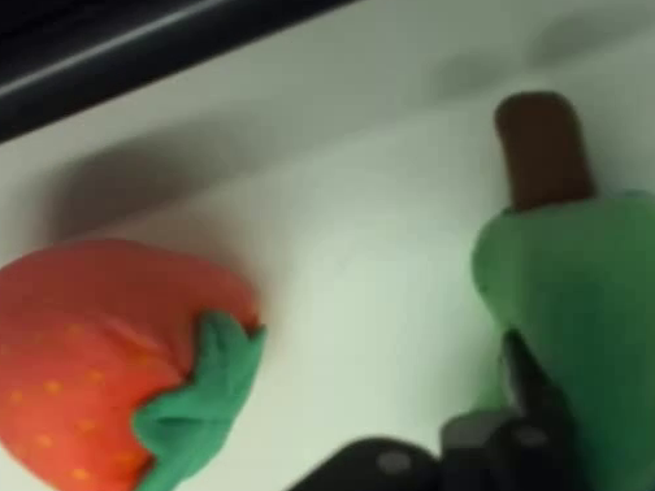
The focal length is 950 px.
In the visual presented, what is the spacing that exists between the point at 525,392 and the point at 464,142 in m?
0.05

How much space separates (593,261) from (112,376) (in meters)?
0.08

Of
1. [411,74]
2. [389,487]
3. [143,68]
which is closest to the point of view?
[389,487]

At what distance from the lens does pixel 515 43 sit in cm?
16.4

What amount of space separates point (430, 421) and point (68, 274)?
0.264 ft

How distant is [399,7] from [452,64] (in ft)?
0.04

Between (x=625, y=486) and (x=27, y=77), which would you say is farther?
(x=27, y=77)

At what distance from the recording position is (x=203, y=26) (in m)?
0.14

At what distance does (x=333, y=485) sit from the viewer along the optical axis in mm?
115

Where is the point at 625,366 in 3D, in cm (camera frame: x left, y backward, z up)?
(-4.3, -13.3, -1.7)

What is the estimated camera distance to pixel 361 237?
18.7 centimetres

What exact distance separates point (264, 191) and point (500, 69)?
0.05m

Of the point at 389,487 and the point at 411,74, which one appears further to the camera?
the point at 411,74

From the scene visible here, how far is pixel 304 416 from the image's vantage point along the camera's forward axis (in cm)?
20.9

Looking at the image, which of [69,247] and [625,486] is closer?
[625,486]

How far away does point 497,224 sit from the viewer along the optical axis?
0.16 m

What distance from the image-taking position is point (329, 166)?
0.597 ft

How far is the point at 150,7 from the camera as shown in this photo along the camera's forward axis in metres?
0.14

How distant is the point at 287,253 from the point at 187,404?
1.51 inches

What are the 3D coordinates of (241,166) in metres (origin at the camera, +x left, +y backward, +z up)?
(0.016, -0.186, 0.015)

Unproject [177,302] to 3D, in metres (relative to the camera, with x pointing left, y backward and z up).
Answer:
(0.027, -0.177, -0.010)

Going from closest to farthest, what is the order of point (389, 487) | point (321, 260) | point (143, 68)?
point (389, 487), point (143, 68), point (321, 260)

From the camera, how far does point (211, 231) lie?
194 millimetres
